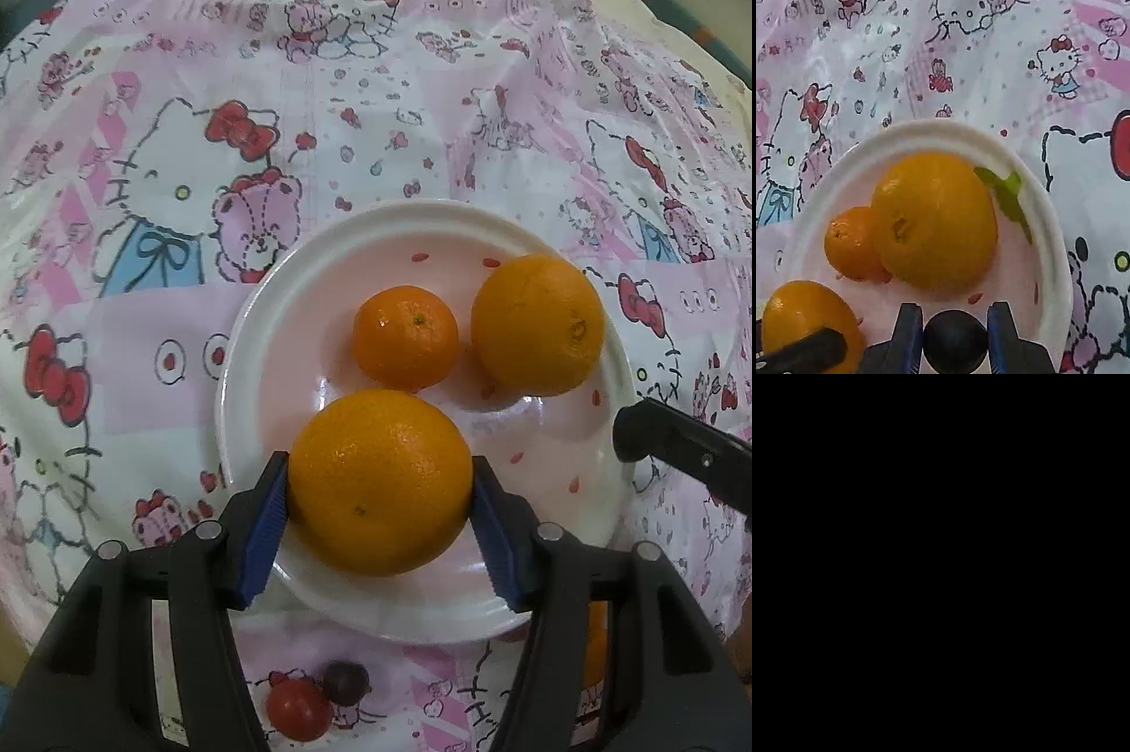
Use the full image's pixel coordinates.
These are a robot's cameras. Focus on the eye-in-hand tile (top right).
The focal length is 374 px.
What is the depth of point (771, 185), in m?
0.299
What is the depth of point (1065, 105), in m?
0.166
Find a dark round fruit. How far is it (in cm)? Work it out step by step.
Position in the image: (954, 343)
Endpoints: (931, 367), (978, 320)
Size in pixels = √((978 - 931)² + (367 - 320)²) = 66 px
Actual size ≈ 2.1 cm
Depth = focal length × actual size / size in pixels = 374 × 2.1 / 66 = 11.9 cm
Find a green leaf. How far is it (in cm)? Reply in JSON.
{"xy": [1006, 194], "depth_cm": 17.3}
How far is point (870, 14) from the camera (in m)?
0.282
